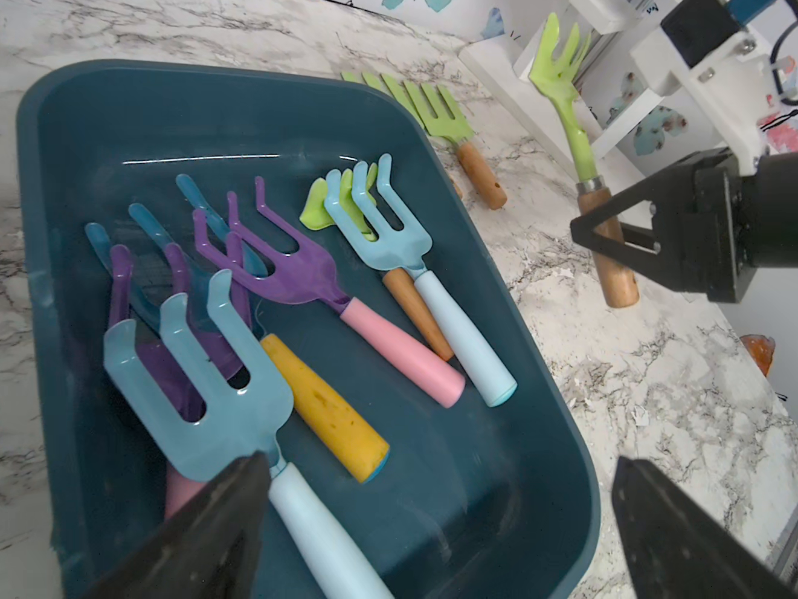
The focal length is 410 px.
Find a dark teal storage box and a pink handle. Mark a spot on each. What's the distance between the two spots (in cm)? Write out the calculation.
Dark teal storage box: at (475, 517), depth: about 27.5 cm
Pink handle: at (399, 348), depth: about 29.0 cm
Gap in the image plane: about 11.6 cm
Depth gap = 29.0 - 27.5 = 1.5 cm
Straight-line distance = sqrt(gap in the image plane^2 + depth gap^2) = sqrt(11.6^2 + 1.5^2) = 11.7 cm
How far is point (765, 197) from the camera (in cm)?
18.4
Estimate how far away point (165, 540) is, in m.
0.068
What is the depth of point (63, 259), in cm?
18.8
